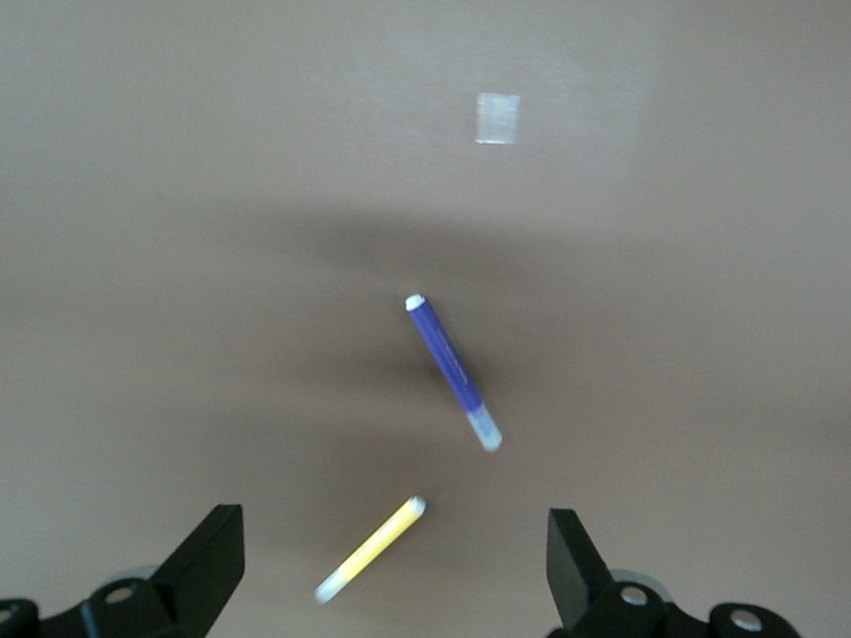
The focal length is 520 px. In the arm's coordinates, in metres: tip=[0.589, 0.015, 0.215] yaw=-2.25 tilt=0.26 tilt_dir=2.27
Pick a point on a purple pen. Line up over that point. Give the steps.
Purple pen: pixel (418, 306)
Where the gripper would land: (429, 310)
Offset right in the image ≈ -0.007 m
Offset up in the image ≈ 0.004 m
Image right, in the arm's axes = (cos(yaw), sin(yaw)) = (cos(-2.25), sin(-2.25)) = (-0.628, -0.778)
Image up, in the arm's axes = (-sin(yaw), cos(yaw)) = (0.778, -0.628)
Move = offset right × image right + offset up × image up = -0.007 × (-0.628, -0.778) + 0.004 × (0.778, -0.628) = (0.008, 0.003) m
Goal = tip + move = (0.589, 0.015) + (0.008, 0.003) = (0.597, 0.018) m
Distance to move = √(0.008² + 0.003²) = 0.009 m
Lined up to begin with (within 0.02 m)? 0.009 < 0.02, so yes
